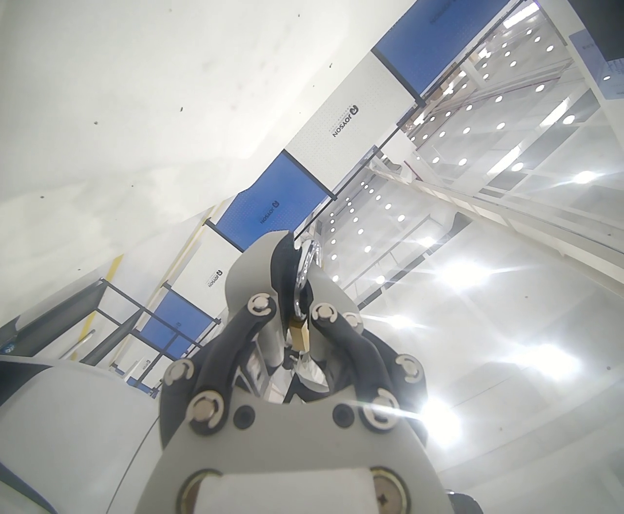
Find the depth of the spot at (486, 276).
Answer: 4451 mm.
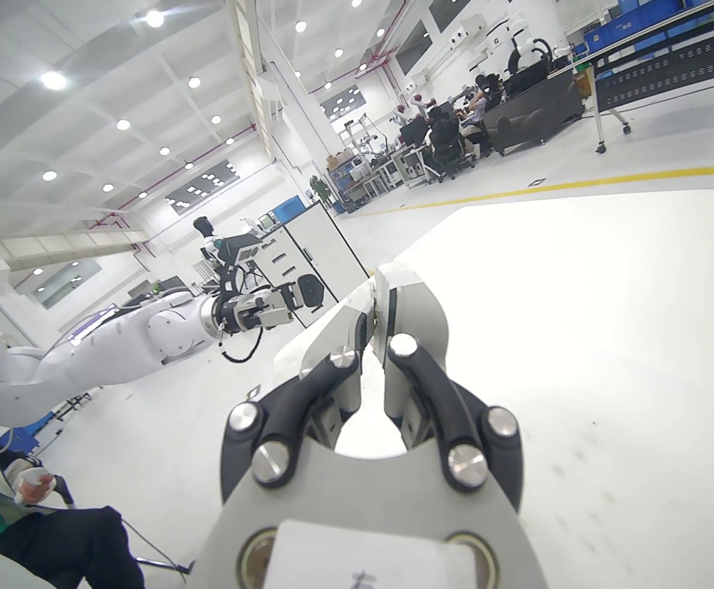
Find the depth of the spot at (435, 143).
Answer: 4441 mm.
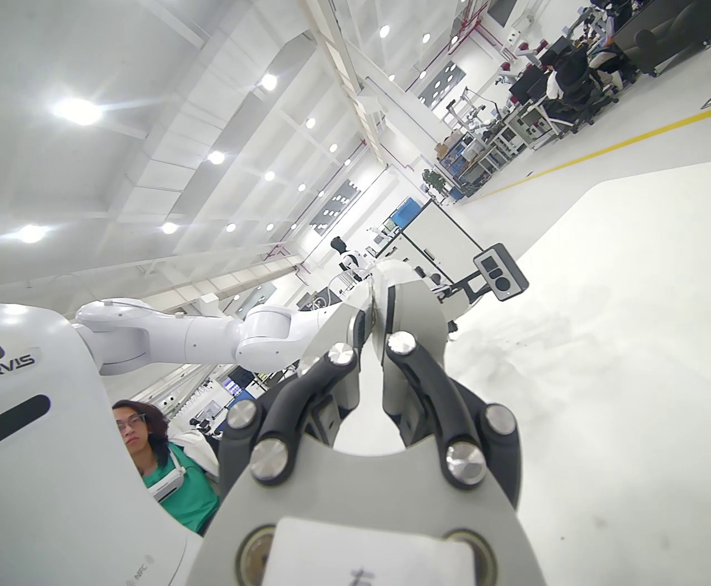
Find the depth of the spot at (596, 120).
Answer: 3323 mm.
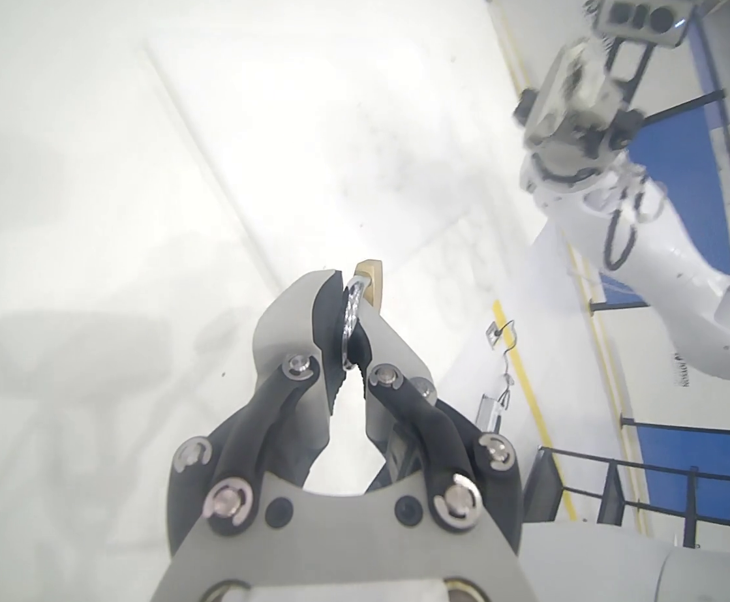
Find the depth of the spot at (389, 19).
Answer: 319 mm.
